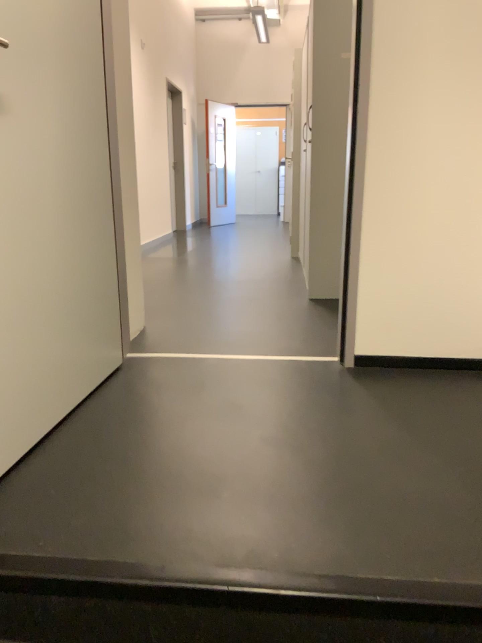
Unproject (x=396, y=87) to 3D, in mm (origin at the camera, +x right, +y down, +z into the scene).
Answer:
(554, -801, 1903)

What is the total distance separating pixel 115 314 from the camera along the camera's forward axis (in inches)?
84.6

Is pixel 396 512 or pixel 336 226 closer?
pixel 396 512

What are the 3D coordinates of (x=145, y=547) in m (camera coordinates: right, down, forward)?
(-0.19, 0.47, 1.09)

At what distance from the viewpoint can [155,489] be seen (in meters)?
1.29

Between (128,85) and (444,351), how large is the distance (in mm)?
1808

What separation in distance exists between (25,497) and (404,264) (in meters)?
1.51

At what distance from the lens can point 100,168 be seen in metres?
1.94

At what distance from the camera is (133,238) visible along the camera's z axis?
2.51 m

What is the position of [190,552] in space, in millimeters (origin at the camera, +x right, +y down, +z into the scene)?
(-98, 474, 1071)

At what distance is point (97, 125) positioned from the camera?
1905mm

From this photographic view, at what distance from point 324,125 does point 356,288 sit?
1589 millimetres

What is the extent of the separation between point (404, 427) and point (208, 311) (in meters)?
1.66

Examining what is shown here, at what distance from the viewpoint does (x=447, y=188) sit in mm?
1969

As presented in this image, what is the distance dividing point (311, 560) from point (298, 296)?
8.20ft

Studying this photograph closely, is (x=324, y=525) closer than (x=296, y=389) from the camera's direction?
Yes

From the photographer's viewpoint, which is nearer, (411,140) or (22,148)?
(22,148)

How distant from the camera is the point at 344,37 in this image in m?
3.08

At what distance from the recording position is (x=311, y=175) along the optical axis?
336cm

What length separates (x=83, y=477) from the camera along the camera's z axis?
135cm

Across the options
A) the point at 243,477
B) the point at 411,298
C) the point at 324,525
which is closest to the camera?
the point at 324,525

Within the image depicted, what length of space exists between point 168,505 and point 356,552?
428 millimetres

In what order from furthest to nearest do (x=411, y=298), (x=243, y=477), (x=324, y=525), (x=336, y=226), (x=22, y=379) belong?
(x=336, y=226), (x=411, y=298), (x=22, y=379), (x=243, y=477), (x=324, y=525)
